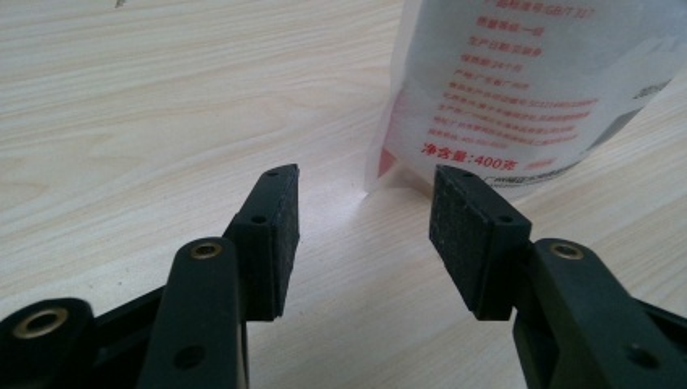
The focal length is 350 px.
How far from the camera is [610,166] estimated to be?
0.195 m

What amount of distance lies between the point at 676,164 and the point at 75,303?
277mm

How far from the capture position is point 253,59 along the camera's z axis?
0.218 meters

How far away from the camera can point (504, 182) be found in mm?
150

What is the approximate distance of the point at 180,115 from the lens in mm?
189

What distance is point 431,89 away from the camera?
117mm

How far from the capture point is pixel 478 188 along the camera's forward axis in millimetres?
94

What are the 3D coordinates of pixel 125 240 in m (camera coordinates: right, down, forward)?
(-0.093, 0.020, 0.150)

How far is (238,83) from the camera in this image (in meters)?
0.206

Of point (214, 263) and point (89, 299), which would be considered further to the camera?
point (89, 299)

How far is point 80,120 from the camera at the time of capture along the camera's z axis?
0.182 meters

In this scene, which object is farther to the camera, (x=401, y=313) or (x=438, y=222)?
(x=401, y=313)

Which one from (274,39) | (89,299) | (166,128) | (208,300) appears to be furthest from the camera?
(274,39)

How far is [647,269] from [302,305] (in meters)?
0.160

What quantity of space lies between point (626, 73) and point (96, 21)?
11.16 inches

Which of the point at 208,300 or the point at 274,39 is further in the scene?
the point at 274,39

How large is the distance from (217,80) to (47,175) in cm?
9.7

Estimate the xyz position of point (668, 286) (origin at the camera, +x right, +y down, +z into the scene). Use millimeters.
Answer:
(148, 41, 159)

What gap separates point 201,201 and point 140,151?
0.045 metres

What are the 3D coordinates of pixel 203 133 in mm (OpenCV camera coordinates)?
(-73, -32, 184)

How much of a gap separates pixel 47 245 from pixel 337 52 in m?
0.184

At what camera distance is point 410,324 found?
0.141 m

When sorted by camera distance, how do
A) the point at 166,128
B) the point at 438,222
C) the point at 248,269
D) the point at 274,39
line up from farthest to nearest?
1. the point at 274,39
2. the point at 166,128
3. the point at 438,222
4. the point at 248,269
